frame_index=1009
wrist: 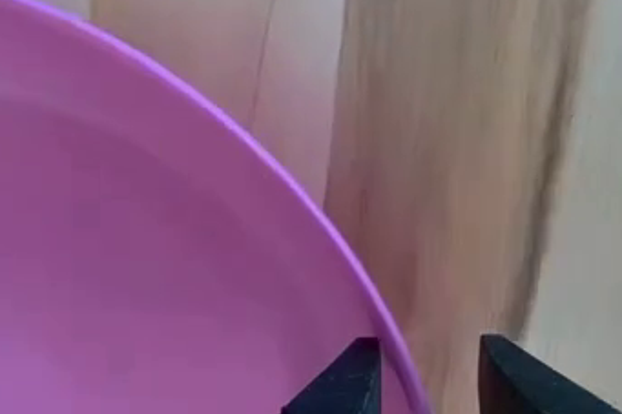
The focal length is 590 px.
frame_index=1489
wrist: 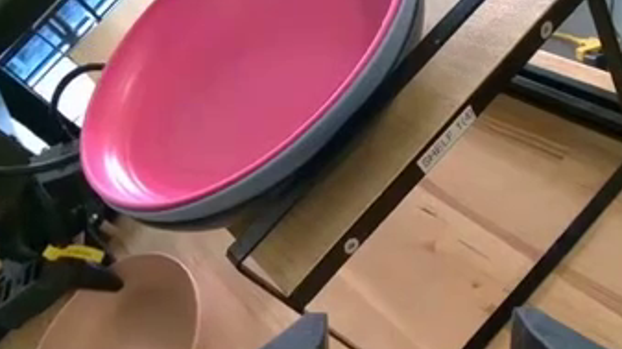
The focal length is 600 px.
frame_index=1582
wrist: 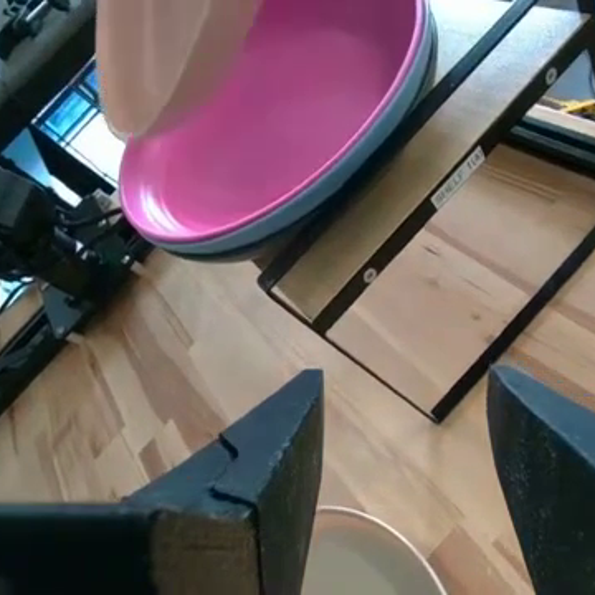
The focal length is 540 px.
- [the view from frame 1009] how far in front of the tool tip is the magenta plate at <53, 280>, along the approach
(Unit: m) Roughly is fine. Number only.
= 0.02
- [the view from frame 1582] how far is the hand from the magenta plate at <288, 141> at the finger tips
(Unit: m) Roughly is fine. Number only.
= 0.22
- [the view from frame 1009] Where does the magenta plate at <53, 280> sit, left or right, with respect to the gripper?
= left
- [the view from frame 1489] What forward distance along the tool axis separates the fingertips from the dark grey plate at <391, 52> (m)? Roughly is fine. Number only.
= 0.16
